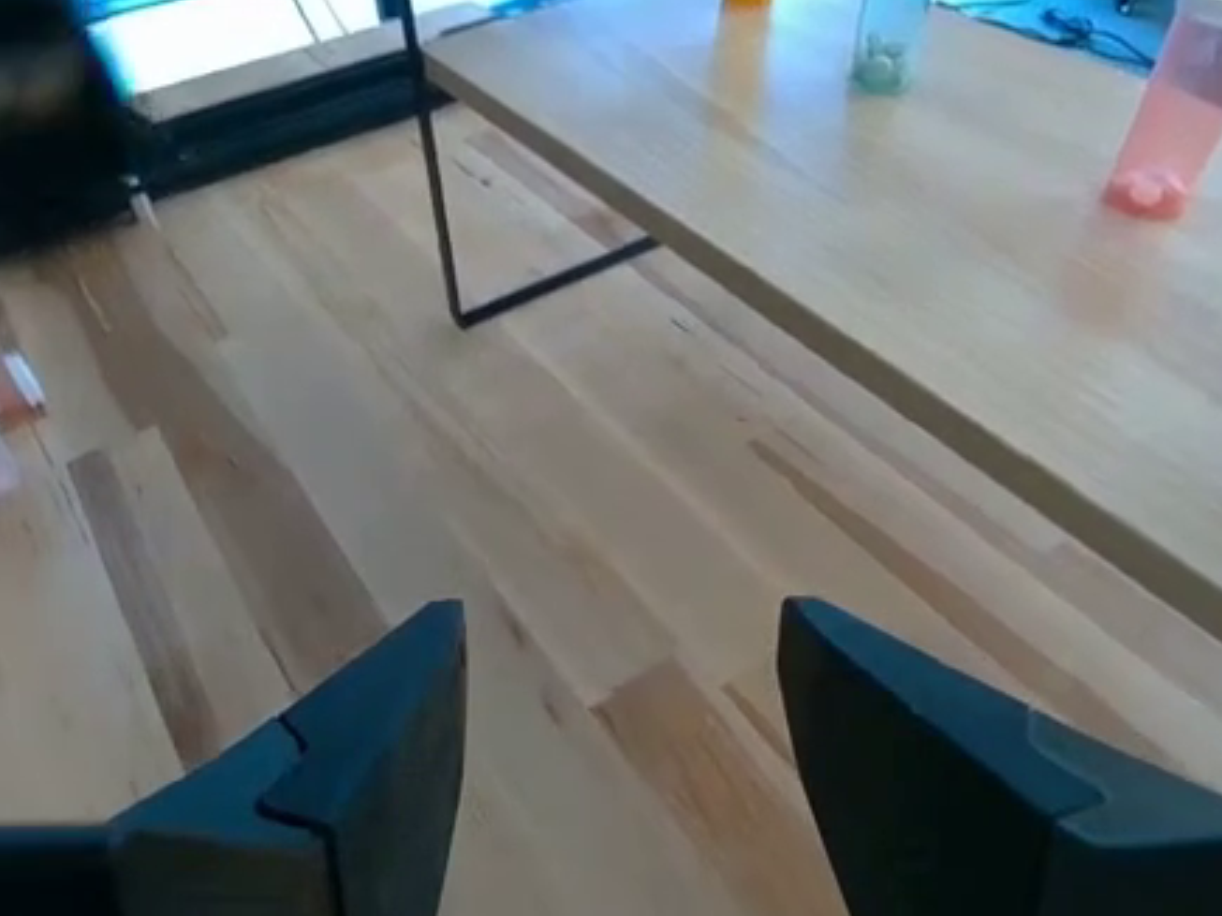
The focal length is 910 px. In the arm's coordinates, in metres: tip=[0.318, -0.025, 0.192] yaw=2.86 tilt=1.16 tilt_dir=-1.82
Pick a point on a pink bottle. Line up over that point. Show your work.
Pink bottle: pixel (1212, 23)
Going straight down, the gripper lands: below the image
Error right in the image ≈ 0.159 m
Error up in the image ≈ 0.182 m
Image right, in the arm's axes = (cos(yaw), sin(yaw)) = (cos(2.86), sin(2.86)) = (-0.961, 0.278)
Image up, in the arm's axes = (-sin(yaw), cos(yaw)) = (-0.278, -0.961)
Move = error right × image right + error up × image up = 0.159 × (-0.961, 0.278) + 0.182 × (-0.278, -0.961) = (-0.203, -0.131) m
Goal = tip + move = (0.318, -0.025) + (-0.203, -0.131) = (0.115, -0.156) m
Length of the move = √((-0.203)² + (-0.131)²) = 0.242 m
Lined up before the move (within 0.02 m)? 0.242 ≥ 0.02, so no
